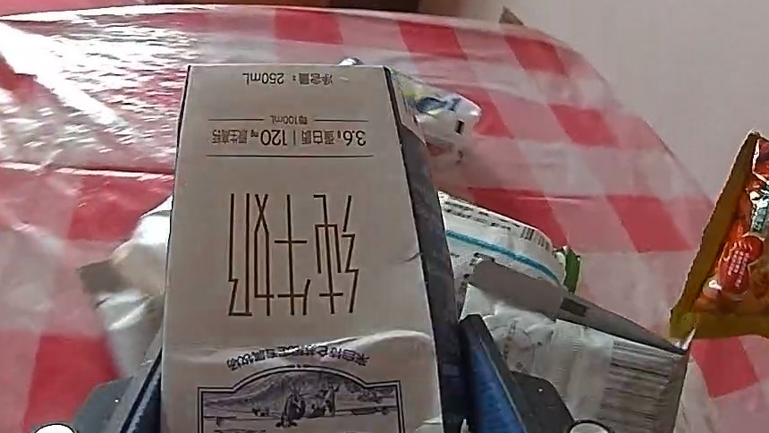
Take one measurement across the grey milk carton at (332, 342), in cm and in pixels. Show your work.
Real span ~ 5.6 cm
Edges: (164, 338), (457, 345)
Span in the image = sqrt((457 - 164)**2 + (345 - 338)**2) = 293 px
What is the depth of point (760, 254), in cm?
14.6
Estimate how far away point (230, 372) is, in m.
0.095
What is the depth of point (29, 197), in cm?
26.7
